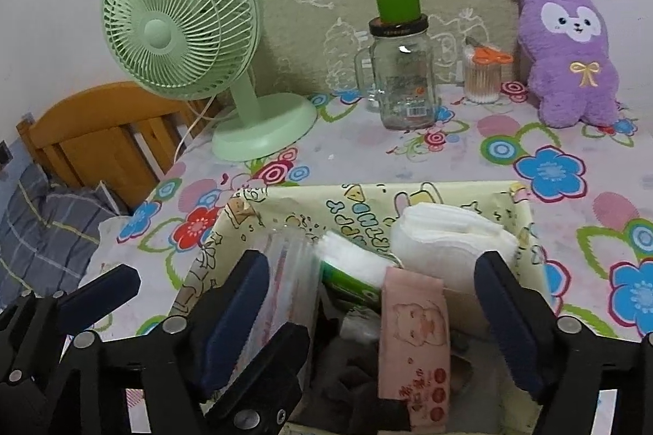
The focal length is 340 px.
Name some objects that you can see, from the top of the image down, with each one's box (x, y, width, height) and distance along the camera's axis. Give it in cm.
- glass mason jar mug: [355, 14, 82, 116], 37.8 cm
- cotton swab container: [463, 44, 49, 60], 43.1 cm
- white cotton pad stack: [390, 203, 128, 92], 17.5 cm
- white green tissue pack: [315, 231, 81, 79], 18.3 cm
- pink packet: [379, 268, 71, 166], 15.2 cm

